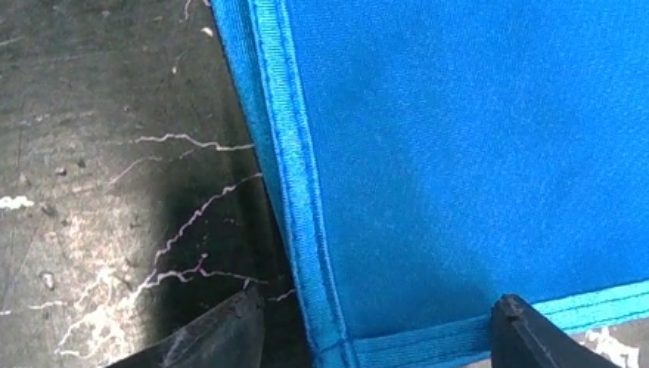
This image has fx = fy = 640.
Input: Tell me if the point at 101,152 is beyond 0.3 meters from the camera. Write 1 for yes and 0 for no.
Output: 0
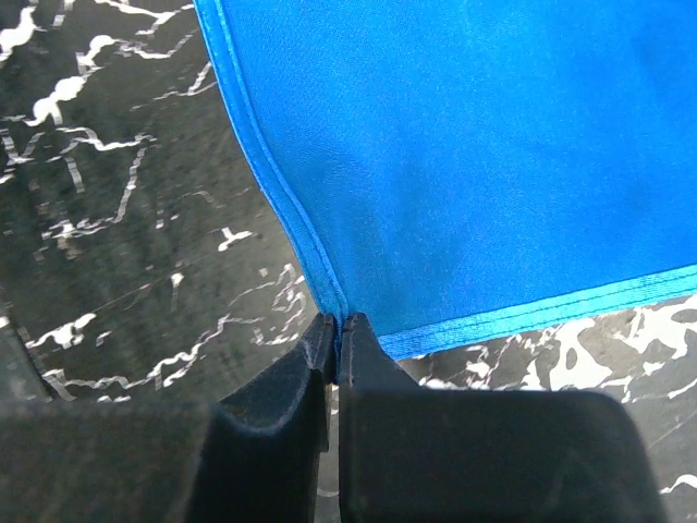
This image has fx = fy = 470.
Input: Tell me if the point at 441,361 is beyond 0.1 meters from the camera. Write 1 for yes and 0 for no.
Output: 1
